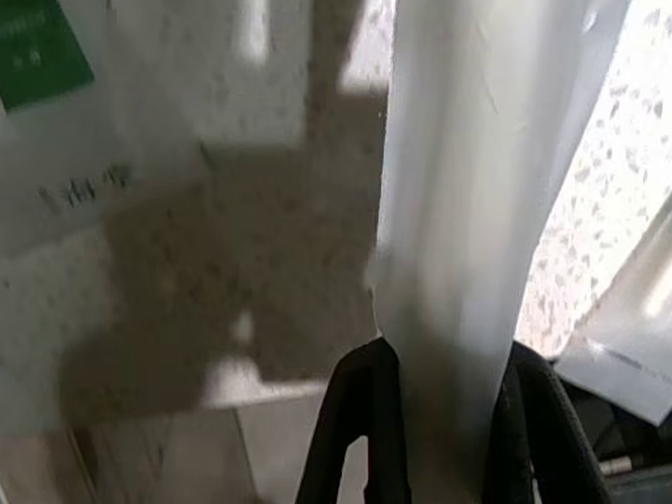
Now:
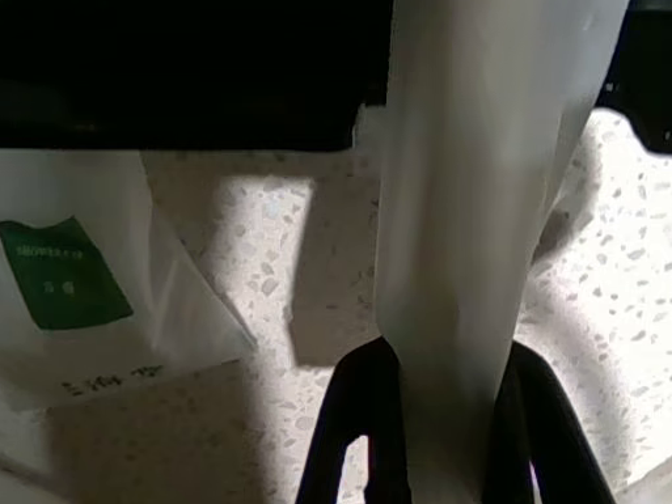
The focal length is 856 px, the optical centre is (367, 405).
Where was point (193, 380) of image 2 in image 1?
[165, 219]
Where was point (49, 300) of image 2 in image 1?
[17, 77]
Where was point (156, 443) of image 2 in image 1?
[139, 305]
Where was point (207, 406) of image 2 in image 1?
[182, 251]
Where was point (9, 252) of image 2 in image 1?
out of view
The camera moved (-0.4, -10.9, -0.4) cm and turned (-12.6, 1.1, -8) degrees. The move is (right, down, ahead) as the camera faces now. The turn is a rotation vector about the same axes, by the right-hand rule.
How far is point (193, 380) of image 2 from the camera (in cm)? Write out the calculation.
Same point in image 1: (165, 219)
Lens distortion: small
With the camera's turn undone = (165, 219) rotated by (12.6, -1.1, 8) degrees = (175, -23)
Parallax in y = -23 − 380 = -403 px
Pixels from centre = -23 − 405 = -428 px
Depth = (focal length × move down − pixels from centre × move ahead) ÷ parallax = (856 × (-10.9) − (-428) × (-0.4)) ÷ (-403) = (-9330.4 − 171.2) ÷ (-403) = -9501.6 ÷ (-403) = 23.6 cm
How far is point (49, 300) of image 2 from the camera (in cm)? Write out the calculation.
Same point in image 1: (17, 77)
Lens distortion: small
With the camera's turn undone = (17, 77) rotated by (12.6, -1.1, 8) degrees = (21, -223)
Parallax in y = -223 − 300 = -523 px
Pixels from centre = -223 − 405 = -628 px
Depth = (focal length × move down − pixels from centre × move ahead) ÷ parallax = (856 × (-10.9) − (-628) × (-0.4)) ÷ (-523) = (-9330.4 − 251.2) ÷ (-523) = -9581.6 ÷ (-523) = 18.3 cm
